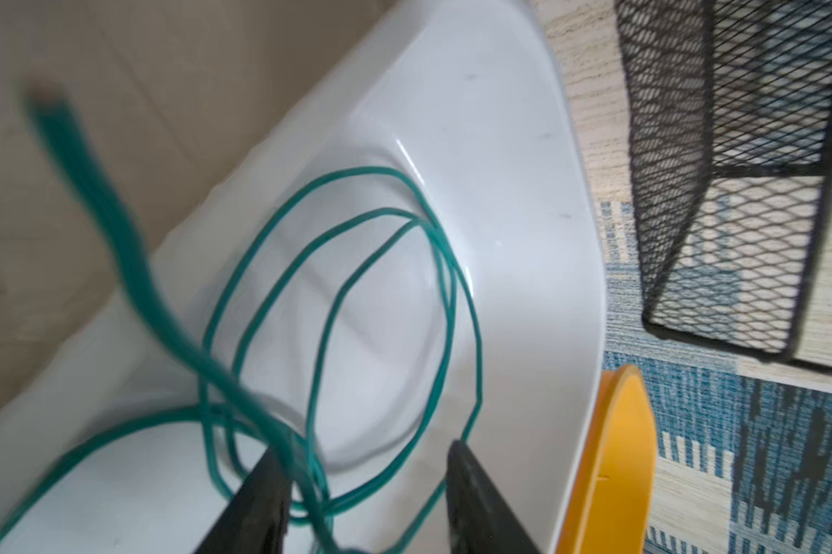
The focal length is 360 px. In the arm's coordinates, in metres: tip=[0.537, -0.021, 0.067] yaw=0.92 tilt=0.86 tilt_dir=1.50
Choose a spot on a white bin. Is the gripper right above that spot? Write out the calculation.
White bin: at (518, 111)
Where the gripper would land: (280, 411)
Error right in the picture ≈ 0.053 m
Error up in the picture ≈ 0.093 m
Picture right, in the arm's axes = (cos(yaw), sin(yaw)) = (cos(0.92), sin(0.92)) = (0.606, 0.796)
Picture up, in the arm's axes = (-sin(yaw), cos(yaw)) = (-0.796, 0.606)
Move = error right * picture right + error up * picture up = 0.053 * (0.606, 0.796) + 0.093 * (-0.796, 0.606) = (-0.042, 0.099) m
Target = tip + move = (0.537, -0.021) + (-0.042, 0.099) = (0.495, 0.078) m
Distance to move = sqrt((-0.042)^2 + 0.099^2) = 0.108 m
Lined up (within 0.02 m)? 0.108 >= 0.02, so no
